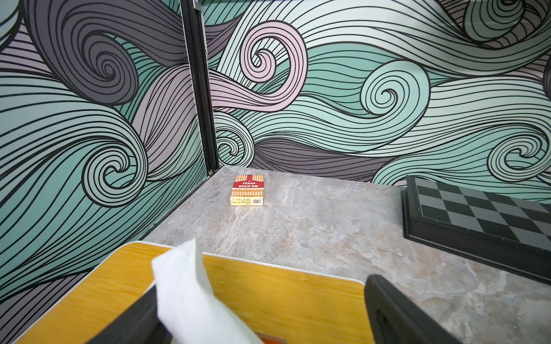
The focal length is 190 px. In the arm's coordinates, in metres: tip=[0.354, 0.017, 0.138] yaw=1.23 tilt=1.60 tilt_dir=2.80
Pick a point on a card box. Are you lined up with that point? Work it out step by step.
Card box: at (247, 190)
Spot straight below the gripper: (272, 337)
Gap right in the image ≈ -0.051 m
Gap up in the image ≈ 0.281 m
Image right, in the arm's axes = (cos(yaw), sin(yaw)) = (cos(1.23), sin(1.23)) = (0.334, 0.942)
Image up, in the arm's axes = (-sin(yaw), cos(yaw)) = (-0.942, 0.334)
Move = gap right × image right + gap up × image up = -0.051 × (0.334, 0.942) + 0.281 × (-0.942, 0.334) = (-0.282, 0.046) m
New position = tip + move = (0.354, 0.017) + (-0.282, 0.046) = (0.072, 0.063) m
Length of the move = √((-0.282)² + 0.046²) = 0.286 m
Lined up (within 0.02 m)? 0.286 ≥ 0.02, so no
